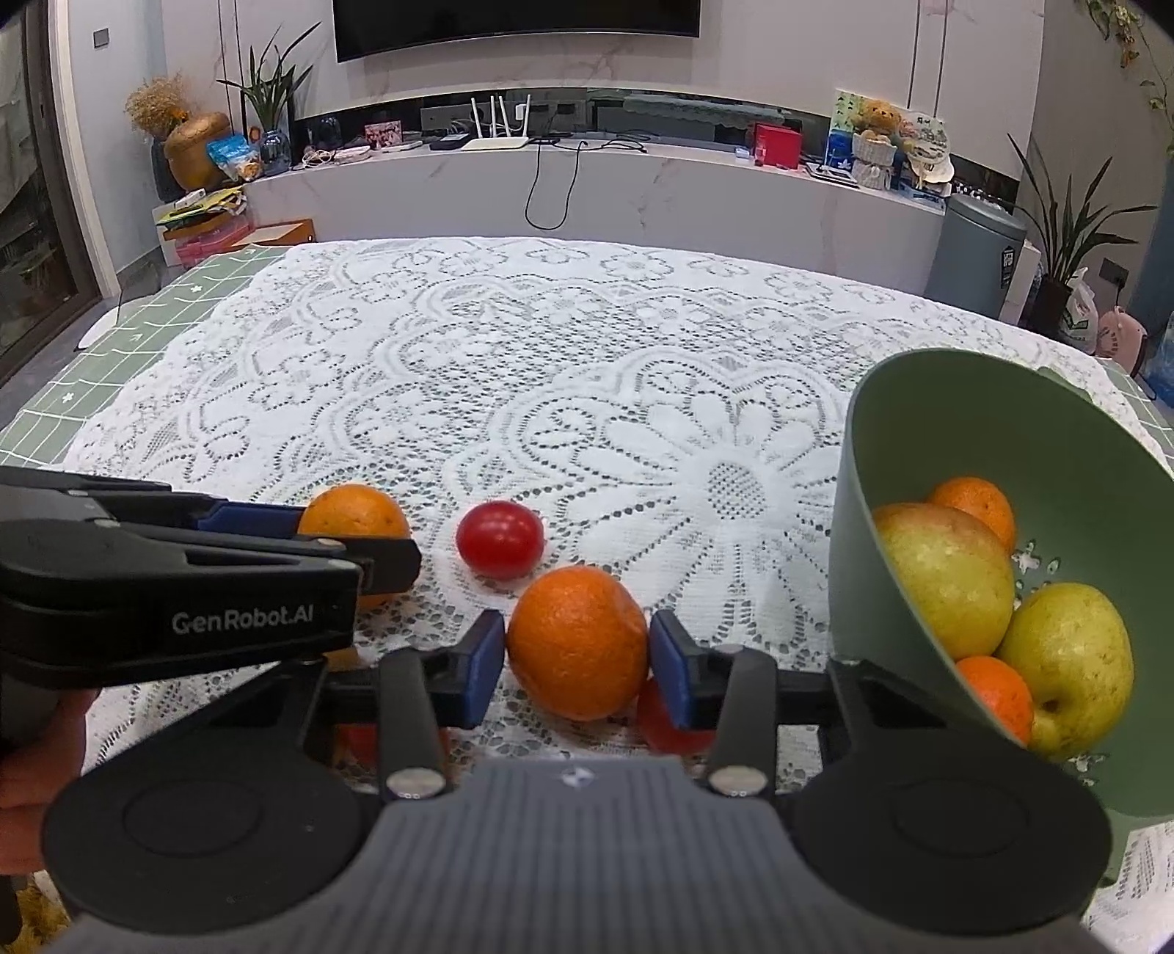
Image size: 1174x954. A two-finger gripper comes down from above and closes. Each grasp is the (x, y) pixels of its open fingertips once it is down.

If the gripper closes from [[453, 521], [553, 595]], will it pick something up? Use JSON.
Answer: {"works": true}

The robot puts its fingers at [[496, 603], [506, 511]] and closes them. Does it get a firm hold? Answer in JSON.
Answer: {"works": true}

